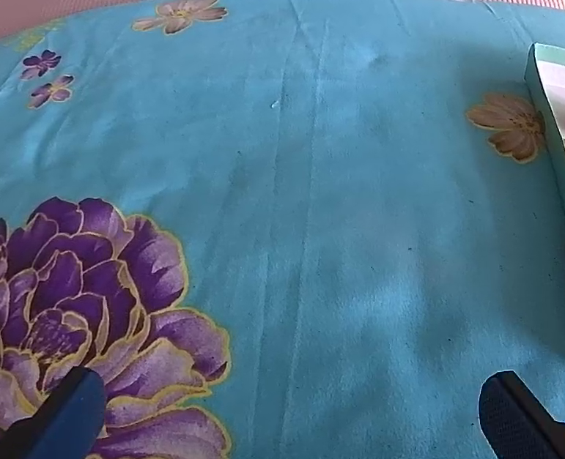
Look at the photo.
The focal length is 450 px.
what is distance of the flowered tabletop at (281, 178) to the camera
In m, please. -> 0.234m or so.
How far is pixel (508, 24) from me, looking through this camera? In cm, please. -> Approximately 33.5cm.
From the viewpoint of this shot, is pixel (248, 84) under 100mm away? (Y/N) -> N
